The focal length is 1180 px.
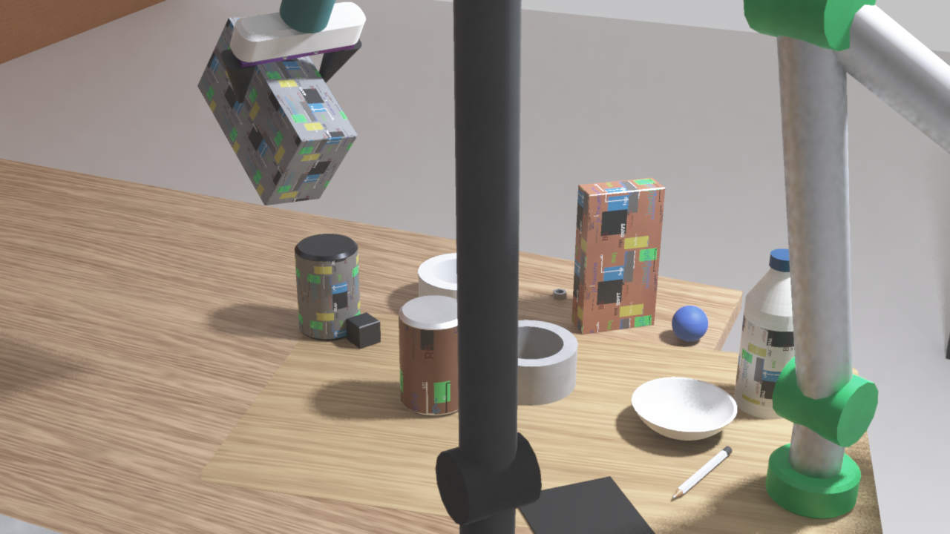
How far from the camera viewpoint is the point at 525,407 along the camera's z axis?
1.257m

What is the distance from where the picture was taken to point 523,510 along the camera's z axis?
3.570 feet

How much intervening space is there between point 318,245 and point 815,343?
605 millimetres

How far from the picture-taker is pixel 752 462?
1167mm

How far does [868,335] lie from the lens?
2.762 meters

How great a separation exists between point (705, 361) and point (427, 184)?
7.749ft

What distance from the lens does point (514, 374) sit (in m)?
0.859

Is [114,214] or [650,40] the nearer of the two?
[114,214]

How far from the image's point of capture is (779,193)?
3599 millimetres

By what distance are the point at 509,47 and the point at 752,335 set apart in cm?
57.1

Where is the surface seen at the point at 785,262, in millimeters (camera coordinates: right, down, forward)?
(313, -4, 1186)

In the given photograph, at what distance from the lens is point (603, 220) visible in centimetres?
135.3

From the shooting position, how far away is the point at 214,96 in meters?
1.218

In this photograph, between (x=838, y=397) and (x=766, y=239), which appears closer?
(x=838, y=397)

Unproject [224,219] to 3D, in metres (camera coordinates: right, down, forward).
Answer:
(-0.368, -0.069, 1.726)

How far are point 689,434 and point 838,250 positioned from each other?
0.292 metres

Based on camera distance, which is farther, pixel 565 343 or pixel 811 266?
pixel 565 343
